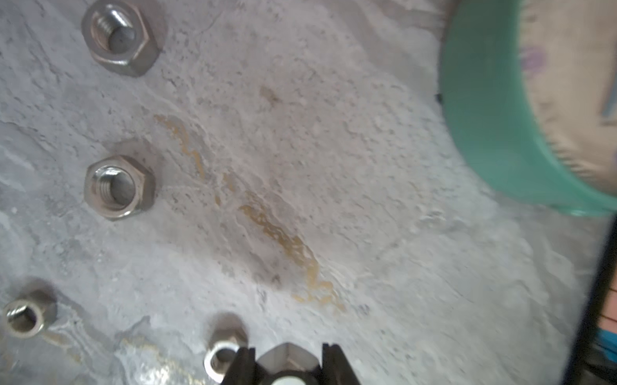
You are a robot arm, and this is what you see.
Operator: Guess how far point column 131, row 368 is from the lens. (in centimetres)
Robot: around 11.6 centimetres
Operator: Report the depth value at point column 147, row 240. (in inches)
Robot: around 4.6 inches
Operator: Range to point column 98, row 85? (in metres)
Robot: around 0.112 metres
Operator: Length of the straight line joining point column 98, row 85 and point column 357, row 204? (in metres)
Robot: around 0.129 metres
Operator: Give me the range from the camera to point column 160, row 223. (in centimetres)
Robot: around 11.7 centimetres
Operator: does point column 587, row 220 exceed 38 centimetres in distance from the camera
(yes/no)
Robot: no
